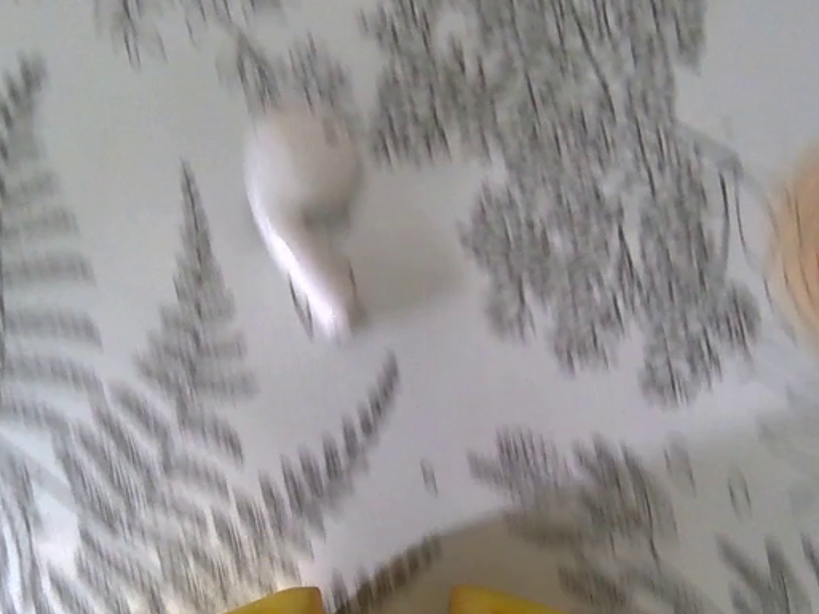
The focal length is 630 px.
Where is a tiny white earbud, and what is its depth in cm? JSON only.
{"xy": [302, 160], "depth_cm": 9.6}
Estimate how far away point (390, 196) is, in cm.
9.7
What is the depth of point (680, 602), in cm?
9.7
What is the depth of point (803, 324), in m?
0.099
